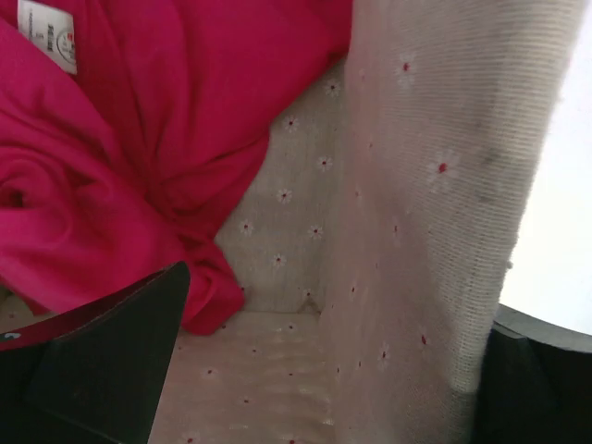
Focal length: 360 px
> How far is the point at 55,179 from me, looking through this camera?
15.5 centimeters
> Next: the point at 104,420 or the point at 525,285, which is closer to the camera?
The point at 104,420
> Straight-line distance, the point at 258,247 to the point at 525,285?
20.8 centimeters
